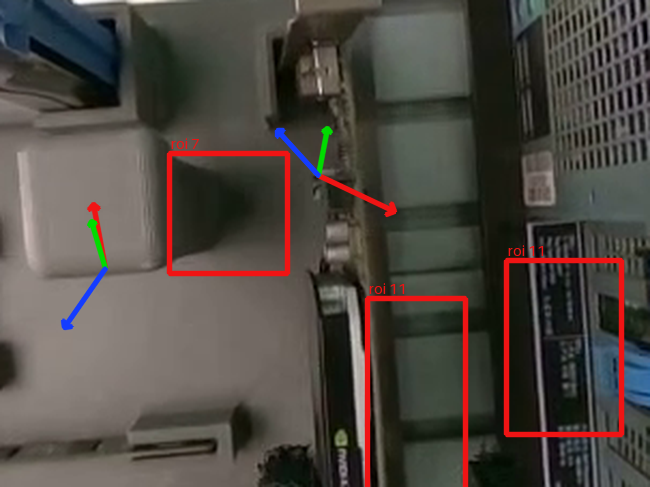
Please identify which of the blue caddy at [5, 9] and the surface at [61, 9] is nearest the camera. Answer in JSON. {"estimate": "blue caddy at [5, 9]"}
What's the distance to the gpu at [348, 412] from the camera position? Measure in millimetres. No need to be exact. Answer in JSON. {"estimate_mm": 234}
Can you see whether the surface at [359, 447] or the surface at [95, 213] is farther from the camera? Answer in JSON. {"estimate": "surface at [359, 447]"}
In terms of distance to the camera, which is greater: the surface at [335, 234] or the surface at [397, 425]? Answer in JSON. {"estimate": "surface at [397, 425]"}
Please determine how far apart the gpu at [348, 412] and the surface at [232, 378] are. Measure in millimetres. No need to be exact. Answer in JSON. {"estimate_mm": 86}
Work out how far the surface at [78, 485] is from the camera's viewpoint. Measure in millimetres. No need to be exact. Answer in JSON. {"estimate_mm": 309}
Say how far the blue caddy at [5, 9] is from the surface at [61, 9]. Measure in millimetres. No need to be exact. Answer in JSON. {"estimate_mm": 42}
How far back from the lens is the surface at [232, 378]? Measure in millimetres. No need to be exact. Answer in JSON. {"estimate_mm": 310}
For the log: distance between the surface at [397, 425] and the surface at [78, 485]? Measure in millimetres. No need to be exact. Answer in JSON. {"estimate_mm": 118}
